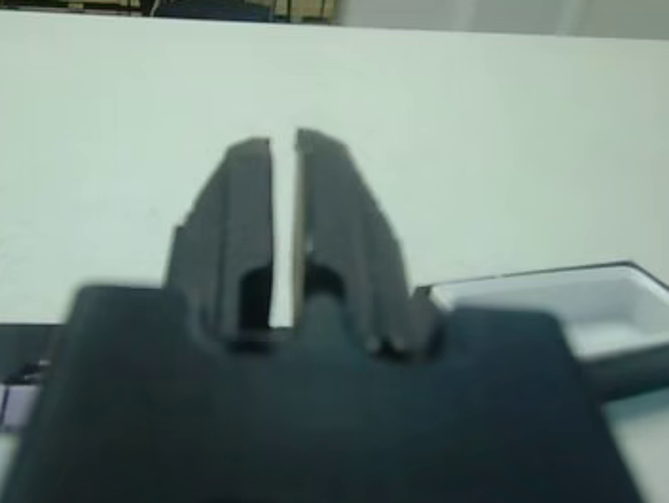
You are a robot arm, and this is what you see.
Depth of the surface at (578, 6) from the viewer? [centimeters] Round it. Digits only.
255
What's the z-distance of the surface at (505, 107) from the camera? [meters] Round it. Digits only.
0.48
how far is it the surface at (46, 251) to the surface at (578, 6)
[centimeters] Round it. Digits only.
285
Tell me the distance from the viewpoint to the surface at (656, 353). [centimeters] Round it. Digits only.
21
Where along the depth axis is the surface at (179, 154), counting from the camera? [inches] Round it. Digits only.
12
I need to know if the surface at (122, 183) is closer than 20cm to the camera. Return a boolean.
False
